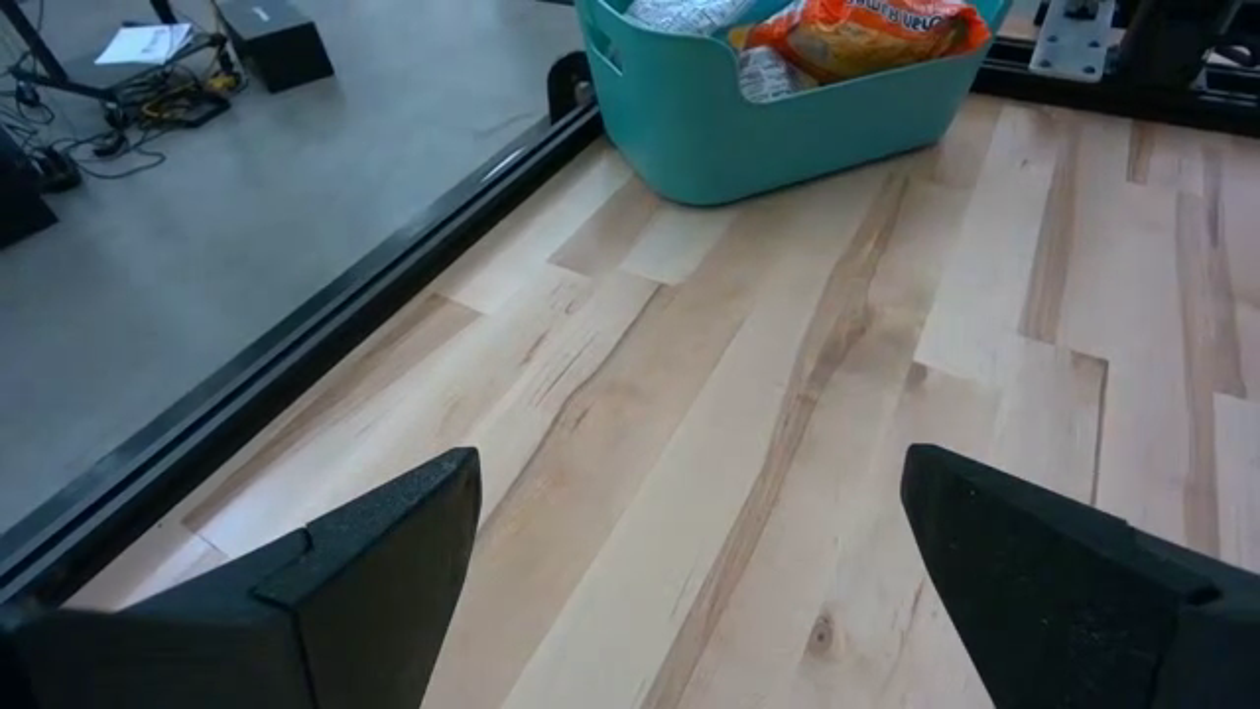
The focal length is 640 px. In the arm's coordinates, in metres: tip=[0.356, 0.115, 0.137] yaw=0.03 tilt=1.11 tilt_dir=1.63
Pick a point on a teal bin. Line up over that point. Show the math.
Teal bin: at (715, 146)
Going straight down, the gripper lands: below the image
Error right in the image ≈ 0.031 m
Error up in the image ≈ 0.294 m
Image right, in the arm's axes = (cos(yaw), sin(yaw)) = (cos(0.03), sin(0.03)) = (1.000, 0.030)
Image up, in the arm's axes = (-sin(yaw), cos(yaw)) = (-0.030, 1.000)
Move = error right × image right + error up × image up = 0.031 × (1.000, 0.030) + 0.294 × (-0.030, 1.000) = (0.022, 0.295) m
Target = tip + move = (0.356, 0.115) + (0.022, 0.295) = (0.378, 0.410) m
Length of the move = √(0.022² + 0.295²) = 0.296 m
Lined up before moving (within 0.02 m)? 0.296 ≥ 0.02, so no
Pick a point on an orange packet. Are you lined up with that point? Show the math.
Orange packet: at (847, 38)
Going straight down, the gripper lands: below the image
Error right in the image ≈ 0.112 m
Error up in the image ≈ 0.339 m
Image right, in the arm's axes = (cos(yaw), sin(yaw)) = (cos(0.03), sin(0.03)) = (1.000, 0.030)
Image up, in the arm's axes = (-sin(yaw), cos(yaw)) = (-0.030, 1.000)
Move = error right × image right + error up × image up = 0.112 × (1.000, 0.030) + 0.339 × (-0.030, 1.000) = (0.102, 0.342) m
Target = tip + move = (0.356, 0.115) + (0.102, 0.342) = (0.458, 0.457) m
Length of the move = √(0.102² + 0.342²) = 0.357 m
Lined up (within 0.02 m)? 0.357 ≥ 0.02, so no
